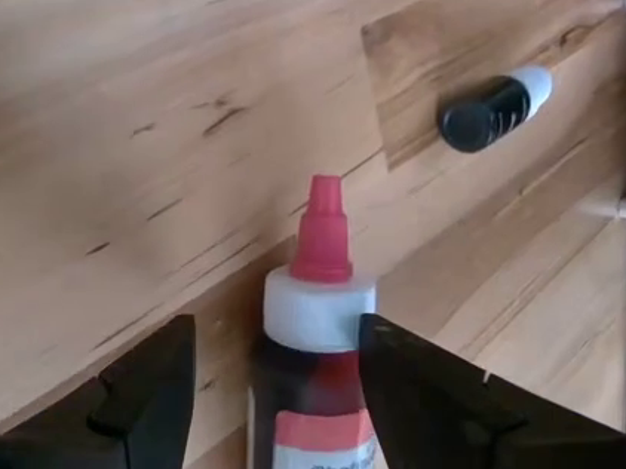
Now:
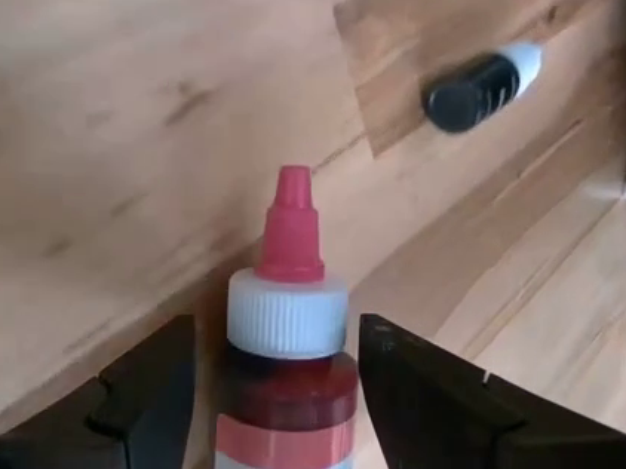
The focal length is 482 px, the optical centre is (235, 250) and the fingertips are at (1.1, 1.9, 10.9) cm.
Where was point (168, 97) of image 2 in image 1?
[206, 111]
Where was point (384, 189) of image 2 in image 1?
[397, 200]
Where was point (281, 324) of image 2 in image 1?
[313, 319]
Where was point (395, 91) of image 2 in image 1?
[413, 109]
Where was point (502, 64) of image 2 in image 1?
[514, 87]
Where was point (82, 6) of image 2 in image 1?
[131, 27]
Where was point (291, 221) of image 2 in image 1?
[323, 225]
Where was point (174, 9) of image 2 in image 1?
[216, 30]
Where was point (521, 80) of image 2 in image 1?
[531, 103]
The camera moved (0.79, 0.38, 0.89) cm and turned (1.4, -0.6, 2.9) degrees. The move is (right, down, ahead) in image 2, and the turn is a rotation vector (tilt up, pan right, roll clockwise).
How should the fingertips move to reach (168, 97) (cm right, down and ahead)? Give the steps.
Match in image 1: (206, 111)
Lens distortion: small
Corrected for the turn = (206, 111) rotated by (-1.4, 0.6, -2.9) degrees = (205, 125)
Disparity in x = 205 - 168 = 37 px
Pixels from centre = 205 - 235 = -30 px
Depth = (focal length * move right - pixels from centre * move ahead) / disparity = (482 * 0.79 - (-30) * 0.89) / 37 = (380.78 - (-26.7)) / 37 = 407.48 / 37 = 11.0 cm
Right of the camera = (x - centre x) * depth / focal length = (168 - 235) * 11.0 / 482 = -1.5 cm
Down from the camera = (y - centre y) * depth / focal length = (97 - 250) * 11.0 / 482 = -3.5 cm
Offset = (right, down, depth) - fingertips = (-1.5, -3.5, 11.0) - (1.1, 1.9, 10.9) = (-2.6, -5.4, 0.1) cm
Between the fingers? no
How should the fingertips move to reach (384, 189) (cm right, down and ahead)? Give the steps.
Match in image 1: (397, 200)
Lens distortion: small
Corrected for the turn = (397, 200) rotated by (-1.4, 0.6, -2.9) degrees = (400, 203)
Disparity in x = 400 - 384 = 16 px
Pixels from centre = 400 - 235 = 165 px
Depth = (focal length * move right - pixels from centre * move ahead) / disparity = (482 * 0.79 - 165 * 0.89) / 16 = (380.78 - 146.85) / 16 = 233.93 / 16 = 14.6 cm
Right of the camera = (x - centre x) * depth / focal length = (384 - 235) * 14.6 / 482 = 4.5 cm
Down from the camera = (y - centre y) * depth / focal length = (189 - 250) * 14.6 / 482 = -1.8 cm
Offset = (right, down, depth) - fingertips = (4.5, -1.8, 14.6) - (1.1, 1.9, 10.9) = (3.4, -3.7, 3.7) cm
Between the fingers? no
